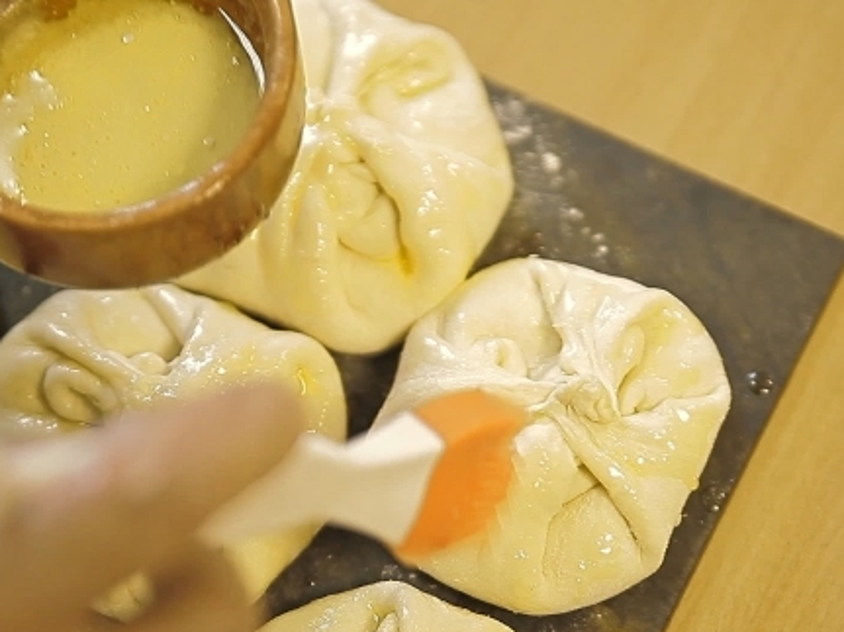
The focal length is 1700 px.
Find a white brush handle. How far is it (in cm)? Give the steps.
Location: (337, 486)
Opposite edges: (200, 529), (443, 451)
Apparent size = √((443 - 200)² + (529 - 451)²) = 255 px
Actual size ≈ 6.0 cm
Depth = focal length × actual size / apparent size = 1700 × 6.0 / 255 = 40.0 cm
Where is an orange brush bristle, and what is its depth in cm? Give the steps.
Location: (465, 468)
Opposite edges: (435, 550), (488, 396)
Apparent size = √((488 - 435)² + (550 - 396)²) = 163 px
Actual size ≈ 4.0 cm
Depth = focal length × actual size / apparent size = 1700 × 4.0 / 163 = 41.7 cm
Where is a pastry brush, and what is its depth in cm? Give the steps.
Location: (388, 480)
Opposite edges: (200, 531), (510, 449)
Apparent size = √((510 - 200)² + (531 - 449)²) = 321 px
Actual size ≈ 7.6 cm
Depth = focal length × actual size / apparent size = 1700 × 7.6 / 321 = 40.2 cm
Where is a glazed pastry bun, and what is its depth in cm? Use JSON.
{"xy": [153, 372], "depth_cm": 54.3}
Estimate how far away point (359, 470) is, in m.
0.394
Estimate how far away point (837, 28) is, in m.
0.662
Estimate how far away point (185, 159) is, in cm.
47.3
